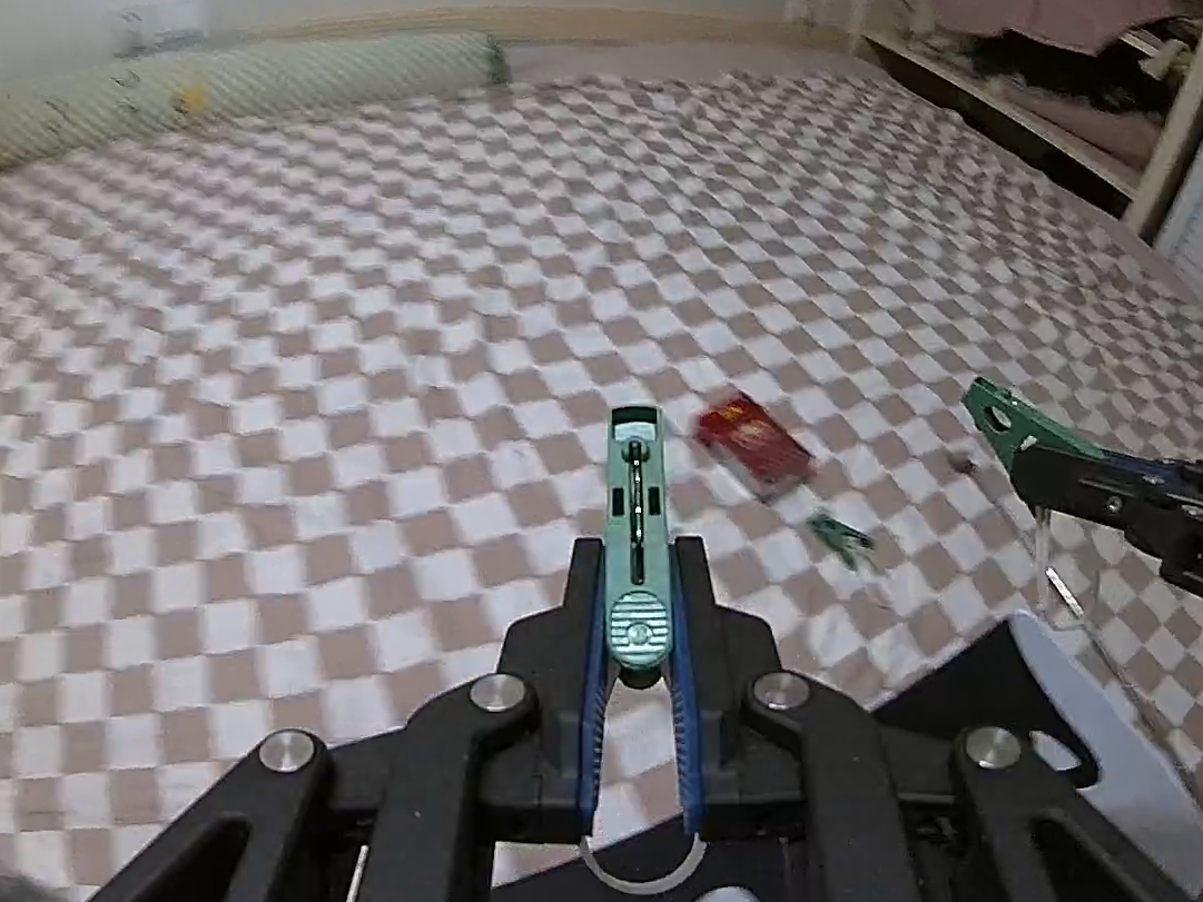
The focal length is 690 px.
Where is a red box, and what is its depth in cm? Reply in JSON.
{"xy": [740, 433], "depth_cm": 52.9}
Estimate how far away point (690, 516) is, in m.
0.49
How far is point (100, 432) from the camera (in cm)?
43.7
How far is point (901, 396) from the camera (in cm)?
60.9
